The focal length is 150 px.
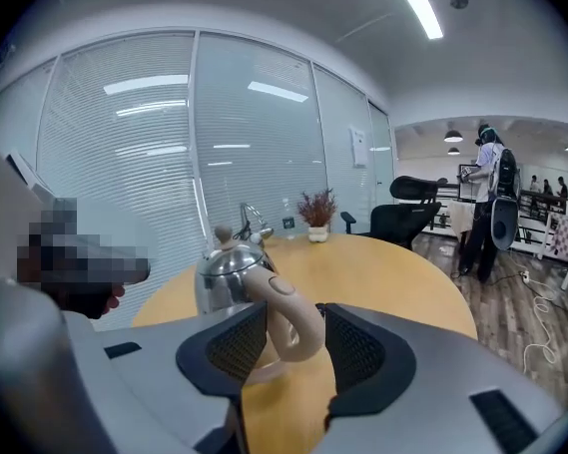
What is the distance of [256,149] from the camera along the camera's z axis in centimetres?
94.1

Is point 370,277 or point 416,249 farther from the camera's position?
point 416,249

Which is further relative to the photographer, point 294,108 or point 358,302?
point 294,108

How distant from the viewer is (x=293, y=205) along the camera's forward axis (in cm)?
116.4

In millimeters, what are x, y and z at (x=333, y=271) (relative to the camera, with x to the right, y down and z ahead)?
(160, 145, 458)

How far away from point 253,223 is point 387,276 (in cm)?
81.5

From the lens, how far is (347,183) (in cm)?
151.4

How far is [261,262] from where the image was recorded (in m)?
0.182

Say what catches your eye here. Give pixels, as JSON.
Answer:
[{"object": "handle", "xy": [290, 324]}]

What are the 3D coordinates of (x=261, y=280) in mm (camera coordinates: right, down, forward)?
(-25, 57, 153)

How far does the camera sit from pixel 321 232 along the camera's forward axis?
71.1 centimetres

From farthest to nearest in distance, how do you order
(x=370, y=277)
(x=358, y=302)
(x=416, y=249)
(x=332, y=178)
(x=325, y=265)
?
(x=416, y=249) → (x=332, y=178) → (x=325, y=265) → (x=370, y=277) → (x=358, y=302)

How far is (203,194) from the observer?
0.811 meters

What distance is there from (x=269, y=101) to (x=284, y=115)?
0.506 ft

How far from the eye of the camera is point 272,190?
104.5 centimetres

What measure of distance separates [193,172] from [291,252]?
0.704 meters

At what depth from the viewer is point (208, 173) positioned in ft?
2.655

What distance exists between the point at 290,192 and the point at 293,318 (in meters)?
1.068
